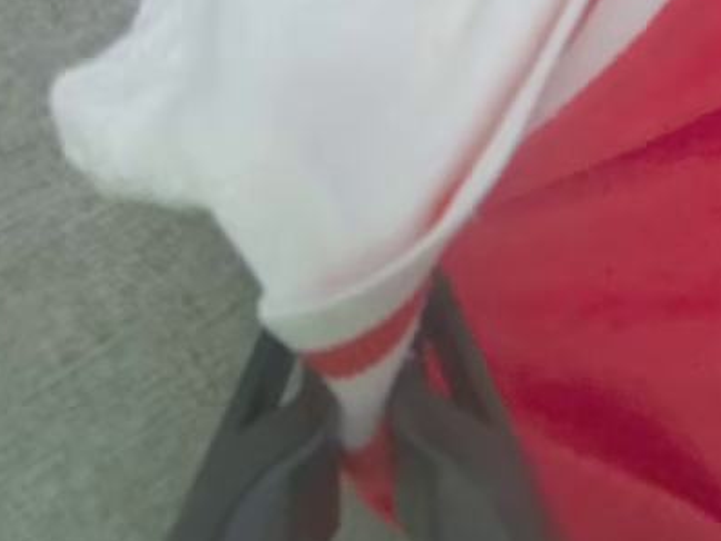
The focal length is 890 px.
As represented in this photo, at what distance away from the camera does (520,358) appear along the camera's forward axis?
116mm

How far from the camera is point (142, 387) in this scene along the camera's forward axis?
4.83 inches

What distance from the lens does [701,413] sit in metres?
0.114

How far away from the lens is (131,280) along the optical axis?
0.125m

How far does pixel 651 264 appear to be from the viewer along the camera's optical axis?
4.65 inches

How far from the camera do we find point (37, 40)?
0.431ft

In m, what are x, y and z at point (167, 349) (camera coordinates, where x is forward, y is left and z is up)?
(0.123, 0.026, -0.011)

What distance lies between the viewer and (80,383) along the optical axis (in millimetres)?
123

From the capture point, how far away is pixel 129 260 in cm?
12.5

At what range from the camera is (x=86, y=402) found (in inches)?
4.82
